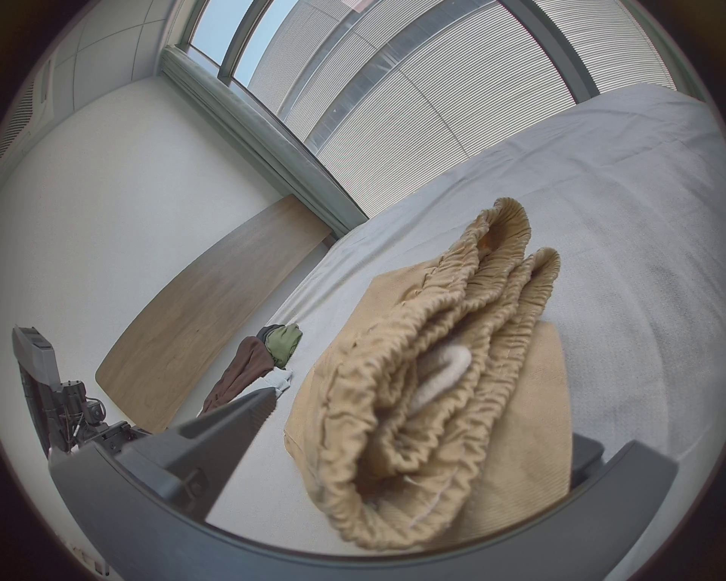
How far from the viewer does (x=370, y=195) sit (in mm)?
1135

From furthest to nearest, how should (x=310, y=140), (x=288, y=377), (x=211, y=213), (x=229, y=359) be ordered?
1. (x=310, y=140)
2. (x=211, y=213)
3. (x=229, y=359)
4. (x=288, y=377)

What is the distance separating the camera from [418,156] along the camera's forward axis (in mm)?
867

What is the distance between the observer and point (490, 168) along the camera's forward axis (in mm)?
388

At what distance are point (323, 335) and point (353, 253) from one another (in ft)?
1.261

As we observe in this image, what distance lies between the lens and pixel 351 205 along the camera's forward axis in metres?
1.153

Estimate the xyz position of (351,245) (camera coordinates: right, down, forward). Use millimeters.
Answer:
(-48, -200, 866)

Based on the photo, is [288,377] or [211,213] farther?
[211,213]

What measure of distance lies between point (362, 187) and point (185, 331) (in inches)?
47.53

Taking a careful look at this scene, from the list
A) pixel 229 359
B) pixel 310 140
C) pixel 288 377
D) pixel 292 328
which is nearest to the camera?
pixel 288 377

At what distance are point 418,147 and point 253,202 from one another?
1027 millimetres

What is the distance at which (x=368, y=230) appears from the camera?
867mm

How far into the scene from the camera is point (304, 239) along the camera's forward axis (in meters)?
1.171

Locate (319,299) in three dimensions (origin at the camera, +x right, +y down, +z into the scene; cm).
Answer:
(-11.7, 2.5, 53.3)

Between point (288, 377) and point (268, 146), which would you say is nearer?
point (288, 377)

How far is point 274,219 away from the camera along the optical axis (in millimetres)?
1091

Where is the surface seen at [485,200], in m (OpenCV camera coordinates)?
(0.217, -0.159, 0.292)

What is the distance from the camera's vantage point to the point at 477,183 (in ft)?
1.245

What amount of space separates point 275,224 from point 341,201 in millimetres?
426

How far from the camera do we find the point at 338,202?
44.65 inches

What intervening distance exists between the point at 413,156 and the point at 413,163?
0.040 metres

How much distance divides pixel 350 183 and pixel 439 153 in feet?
1.838

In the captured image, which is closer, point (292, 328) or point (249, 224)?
point (292, 328)
